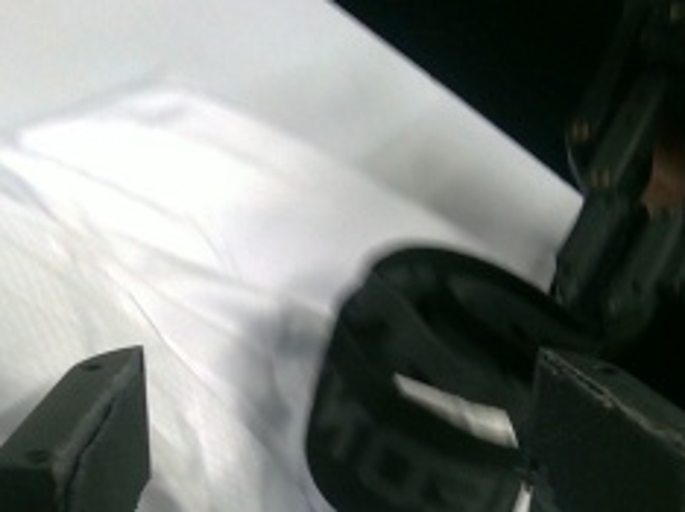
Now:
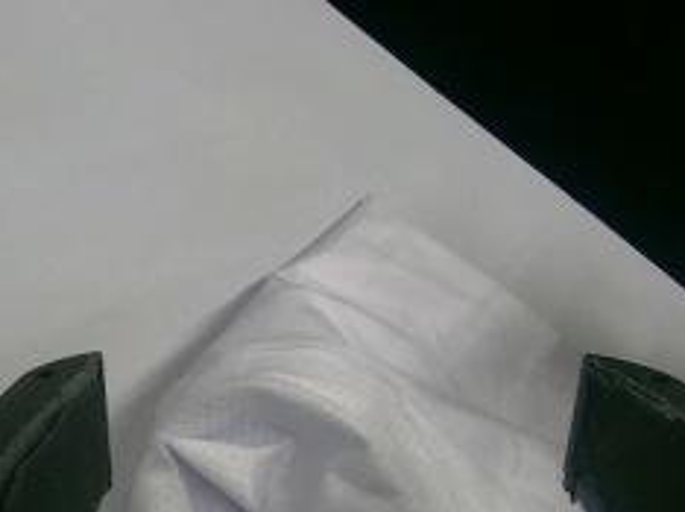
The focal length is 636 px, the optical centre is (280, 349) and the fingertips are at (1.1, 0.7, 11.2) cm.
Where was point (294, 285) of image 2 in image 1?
[8, 150]
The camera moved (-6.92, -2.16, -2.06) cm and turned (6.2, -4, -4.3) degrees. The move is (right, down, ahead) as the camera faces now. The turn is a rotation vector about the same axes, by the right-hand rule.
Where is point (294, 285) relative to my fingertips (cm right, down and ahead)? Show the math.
Match in image 1: (8, 150)
Lens distortion: small
Without the rotation = (8, 150) rotated by (-6.2, 4, 4.3) degrees = (78, 210)
Parallax in x = 78 − 294 = -216 px
Pixels from centre = 78 − 280 = -202 px
Depth = (focal length × move right − pixels from centre × move ahead) ÷ parallax = (636 × (-6.92) − (-202) × (-2.06)) ÷ (-216) = (-4401.12 − 416.12) ÷ (-216) = -4817.24 ÷ (-216) = 22.3 cm
Right of the camera = (x − centre x) × depth ÷ focal length = (294 − 280) × 22.3 ÷ 636 = 0.5 cm
Down from the camera = (y − centre y) × depth ÷ focal length = (285 − 349) × 22.3 ÷ 636 = -2.2 cm
Offset = (right, down, depth) − fingertips = (0.5, -2.2, 22.3) − (1.1, 0.7, 11.2) = (-0.6, -2.9, 11.1) cm
Between the fingers? no
